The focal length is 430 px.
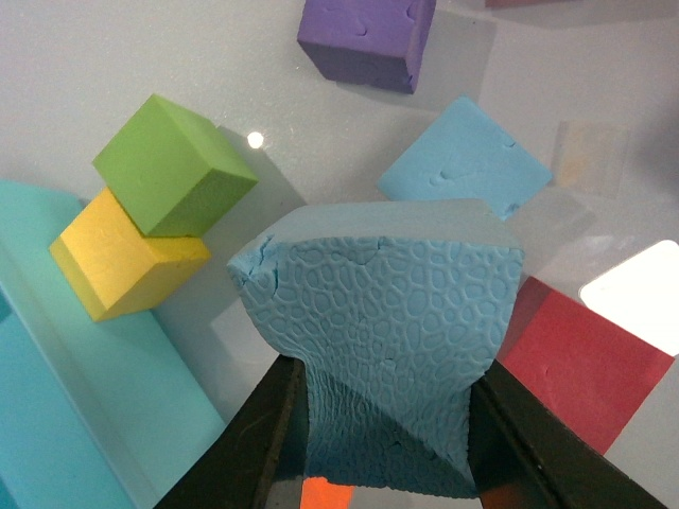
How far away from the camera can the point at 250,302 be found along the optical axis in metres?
0.09

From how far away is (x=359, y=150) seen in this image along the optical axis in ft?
0.91

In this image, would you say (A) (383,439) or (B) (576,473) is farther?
(A) (383,439)

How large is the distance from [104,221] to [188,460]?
151 millimetres

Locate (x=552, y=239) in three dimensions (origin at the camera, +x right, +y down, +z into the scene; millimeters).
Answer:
(127, -13, 251)

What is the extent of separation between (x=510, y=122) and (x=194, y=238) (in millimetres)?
219

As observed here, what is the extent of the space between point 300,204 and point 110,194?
11.7 centimetres

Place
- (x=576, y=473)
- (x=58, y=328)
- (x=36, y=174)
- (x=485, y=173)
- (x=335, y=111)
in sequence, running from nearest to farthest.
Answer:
1. (x=576, y=473)
2. (x=485, y=173)
3. (x=58, y=328)
4. (x=335, y=111)
5. (x=36, y=174)

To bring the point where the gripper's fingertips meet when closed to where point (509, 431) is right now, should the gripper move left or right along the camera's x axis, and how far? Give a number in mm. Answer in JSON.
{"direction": "right", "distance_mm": 19}

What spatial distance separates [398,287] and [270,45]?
266 millimetres

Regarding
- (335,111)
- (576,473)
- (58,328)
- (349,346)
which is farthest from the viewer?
(335,111)

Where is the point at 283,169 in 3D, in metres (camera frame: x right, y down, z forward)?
(-0.038, -0.063, 0.291)

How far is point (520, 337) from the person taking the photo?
0.20 m

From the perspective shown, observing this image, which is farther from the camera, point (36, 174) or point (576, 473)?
point (36, 174)

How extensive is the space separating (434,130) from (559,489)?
0.574ft

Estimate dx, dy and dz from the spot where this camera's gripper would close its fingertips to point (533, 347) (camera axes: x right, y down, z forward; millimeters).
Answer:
(82, 19, 95)

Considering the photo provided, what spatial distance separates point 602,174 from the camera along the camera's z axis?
0.24 metres

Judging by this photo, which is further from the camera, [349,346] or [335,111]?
[335,111]

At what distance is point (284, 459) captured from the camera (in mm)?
69

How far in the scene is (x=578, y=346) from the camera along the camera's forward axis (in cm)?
19.1

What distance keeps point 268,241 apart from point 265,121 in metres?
0.23

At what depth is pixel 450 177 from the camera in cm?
20.3

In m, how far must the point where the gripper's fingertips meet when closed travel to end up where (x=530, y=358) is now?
0.13

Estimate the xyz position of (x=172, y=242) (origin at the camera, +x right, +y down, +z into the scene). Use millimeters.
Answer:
(-106, -12, 269)

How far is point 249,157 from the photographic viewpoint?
0.30 m

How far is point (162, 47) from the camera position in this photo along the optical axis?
0.31 m

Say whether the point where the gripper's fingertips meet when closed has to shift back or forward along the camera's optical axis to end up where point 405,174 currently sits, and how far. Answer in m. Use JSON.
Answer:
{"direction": "forward", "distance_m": 0.107}
